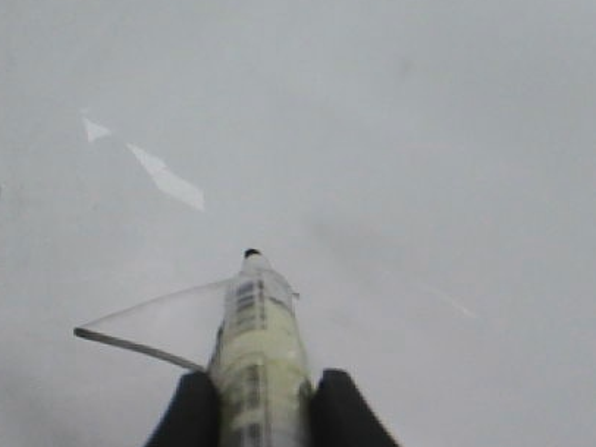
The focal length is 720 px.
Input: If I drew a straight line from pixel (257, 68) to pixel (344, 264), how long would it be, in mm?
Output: Straight line: 74 mm.
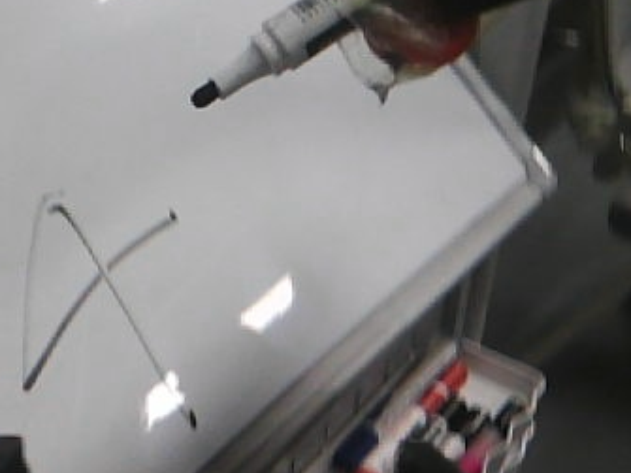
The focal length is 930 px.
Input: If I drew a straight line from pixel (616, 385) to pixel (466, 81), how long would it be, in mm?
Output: Straight line: 1385 mm.
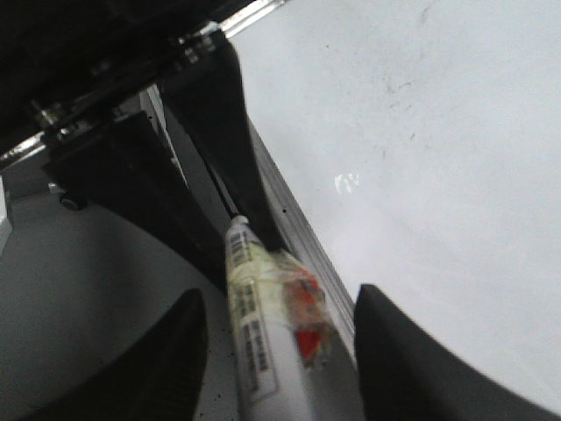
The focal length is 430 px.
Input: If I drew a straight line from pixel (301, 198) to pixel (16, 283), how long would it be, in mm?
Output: Straight line: 1176 mm.
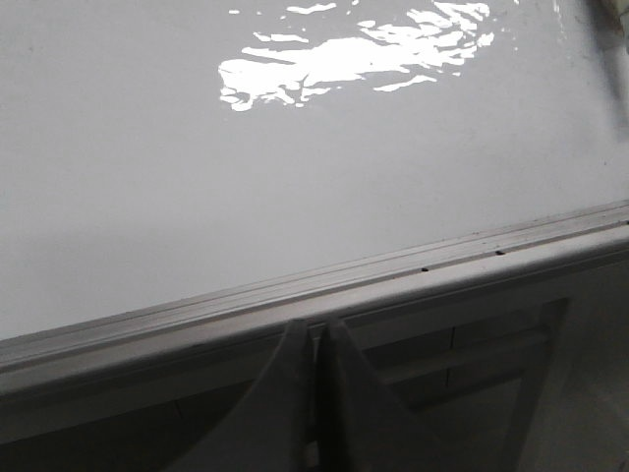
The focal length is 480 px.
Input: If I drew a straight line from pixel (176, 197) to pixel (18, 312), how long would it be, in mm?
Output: Straight line: 69 mm.
